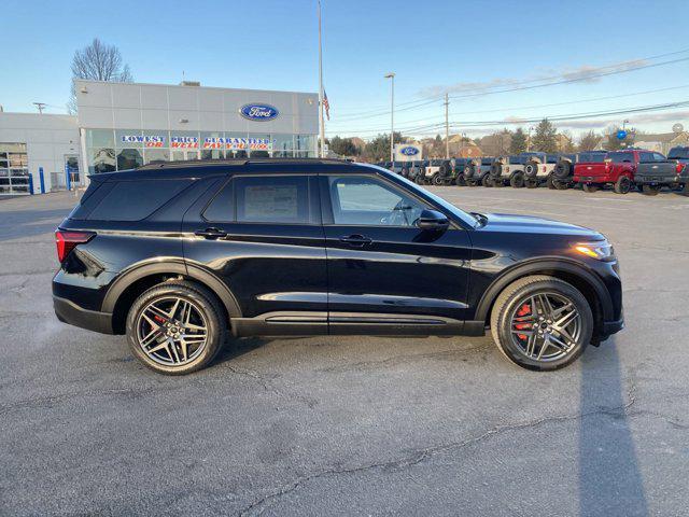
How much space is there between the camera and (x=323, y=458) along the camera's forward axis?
2799mm

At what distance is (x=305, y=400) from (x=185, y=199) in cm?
188

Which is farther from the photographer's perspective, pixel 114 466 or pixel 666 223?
pixel 666 223

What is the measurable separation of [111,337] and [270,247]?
86.6 inches

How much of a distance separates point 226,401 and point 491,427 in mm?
1853

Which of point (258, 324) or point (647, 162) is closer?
point (258, 324)

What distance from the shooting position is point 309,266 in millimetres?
3807

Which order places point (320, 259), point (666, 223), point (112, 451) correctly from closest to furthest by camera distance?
point (112, 451) → point (320, 259) → point (666, 223)

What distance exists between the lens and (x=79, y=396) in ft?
11.7

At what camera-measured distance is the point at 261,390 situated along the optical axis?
3.64 meters

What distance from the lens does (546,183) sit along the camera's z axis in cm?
2856

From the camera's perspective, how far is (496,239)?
152 inches

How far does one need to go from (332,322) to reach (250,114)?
104 ft

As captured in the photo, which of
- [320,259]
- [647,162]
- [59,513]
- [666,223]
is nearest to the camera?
[59,513]

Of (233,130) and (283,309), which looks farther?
(233,130)

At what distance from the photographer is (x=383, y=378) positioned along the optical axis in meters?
3.82

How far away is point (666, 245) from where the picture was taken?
982 cm

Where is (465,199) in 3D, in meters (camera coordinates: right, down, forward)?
(5.21, -2.52, 20.59)

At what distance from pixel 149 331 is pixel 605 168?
23858 mm

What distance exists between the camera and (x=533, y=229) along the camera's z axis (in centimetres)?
401

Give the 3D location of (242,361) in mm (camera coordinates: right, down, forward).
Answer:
(-891, 901, 4195)

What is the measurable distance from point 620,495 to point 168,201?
3.64 meters

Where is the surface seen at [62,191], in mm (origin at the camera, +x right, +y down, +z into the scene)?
(-19754, -4721, 33594)
